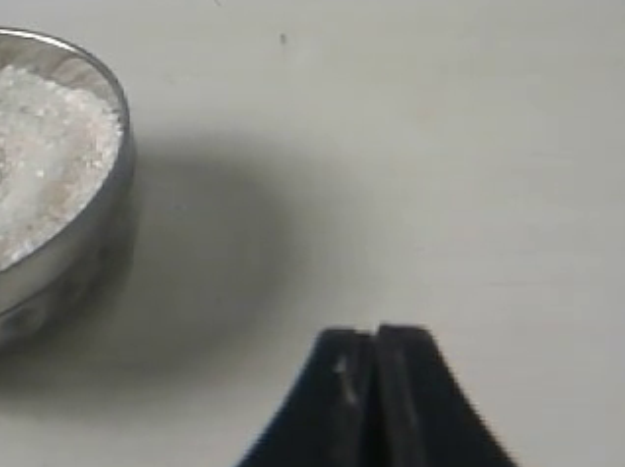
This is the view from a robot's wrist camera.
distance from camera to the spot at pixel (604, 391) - 32.4 cm
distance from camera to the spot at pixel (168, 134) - 42.5 cm
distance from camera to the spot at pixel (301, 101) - 43.5 cm
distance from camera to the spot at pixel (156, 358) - 34.7 cm
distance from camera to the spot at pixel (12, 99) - 36.9 cm
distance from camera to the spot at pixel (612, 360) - 33.2 cm
